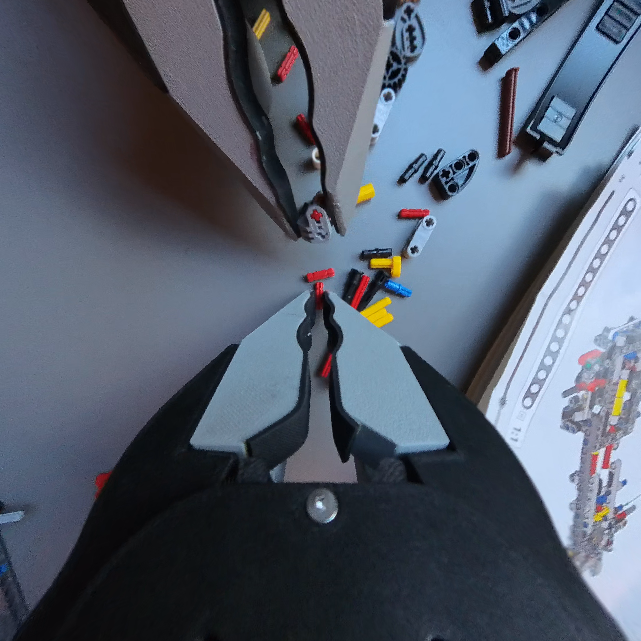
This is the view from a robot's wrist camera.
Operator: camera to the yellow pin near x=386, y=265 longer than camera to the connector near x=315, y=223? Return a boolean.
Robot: true
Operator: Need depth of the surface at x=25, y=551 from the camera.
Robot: It's 17.2 cm away.
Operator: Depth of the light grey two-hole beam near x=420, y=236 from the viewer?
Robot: The camera is 14.4 cm from the light grey two-hole beam near x=420, y=236.
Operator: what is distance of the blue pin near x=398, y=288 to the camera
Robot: About 14.9 cm.
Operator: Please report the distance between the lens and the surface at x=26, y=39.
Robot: 13.4 cm, roughly.
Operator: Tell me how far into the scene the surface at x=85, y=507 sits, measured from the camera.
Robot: 16.9 cm from the camera.
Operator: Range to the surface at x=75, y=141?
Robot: It's roughly 14.1 cm from the lens.
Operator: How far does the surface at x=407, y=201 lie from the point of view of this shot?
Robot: 14.9 cm.
